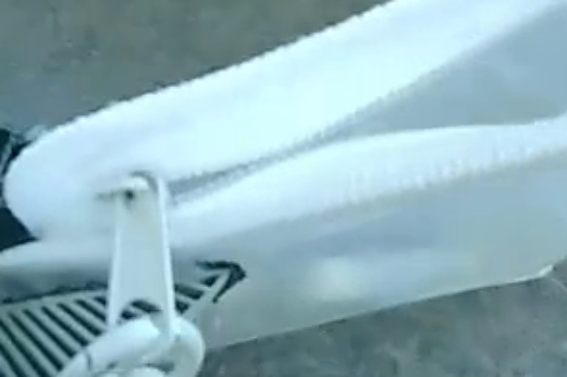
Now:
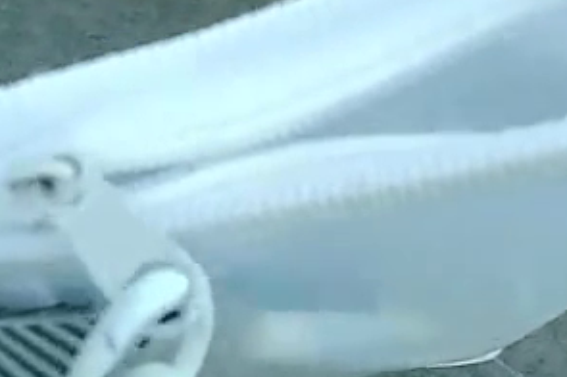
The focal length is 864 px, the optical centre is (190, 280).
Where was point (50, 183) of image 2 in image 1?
moved
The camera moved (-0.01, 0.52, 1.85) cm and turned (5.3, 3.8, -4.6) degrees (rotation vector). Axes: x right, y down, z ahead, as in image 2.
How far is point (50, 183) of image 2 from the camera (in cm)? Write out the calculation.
Match in image 1: it moved, so can't triangulate
Depth by eye ≈ 11.4 cm
